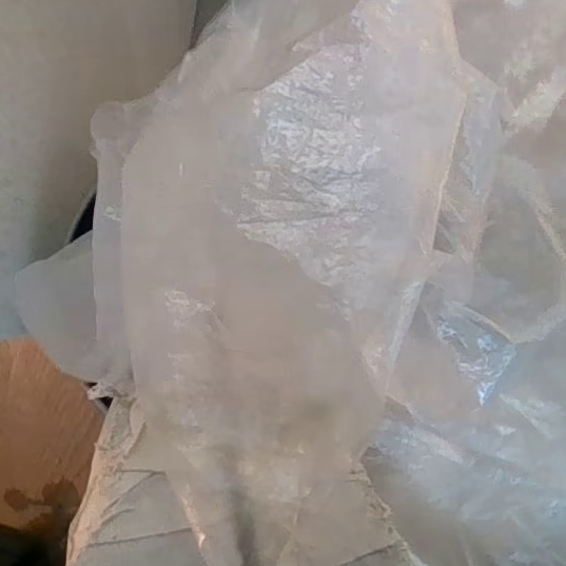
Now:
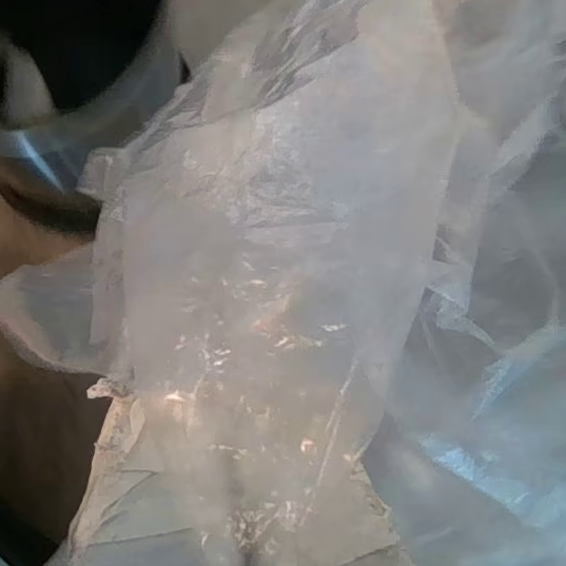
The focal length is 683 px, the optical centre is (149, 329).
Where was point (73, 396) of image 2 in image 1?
out of view
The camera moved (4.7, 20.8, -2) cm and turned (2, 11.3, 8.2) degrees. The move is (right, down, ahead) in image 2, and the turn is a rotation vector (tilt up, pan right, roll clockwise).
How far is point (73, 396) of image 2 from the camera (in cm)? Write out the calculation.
Same point in image 1: out of view, so can't triangulate
Depth: about 71.4 cm
